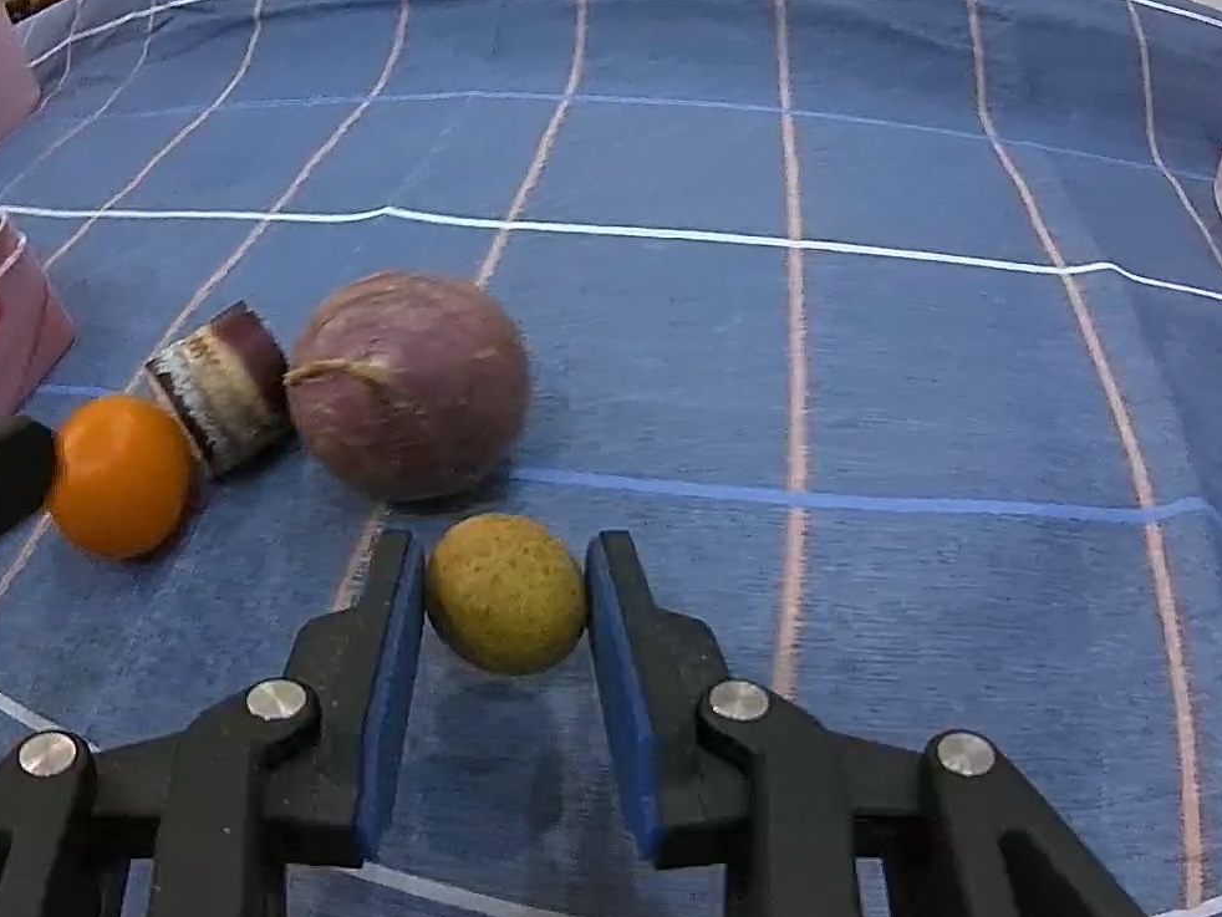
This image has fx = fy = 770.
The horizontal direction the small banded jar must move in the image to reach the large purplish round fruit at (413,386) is right.
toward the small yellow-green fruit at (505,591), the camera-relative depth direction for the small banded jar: closer
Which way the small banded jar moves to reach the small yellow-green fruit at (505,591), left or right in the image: right.
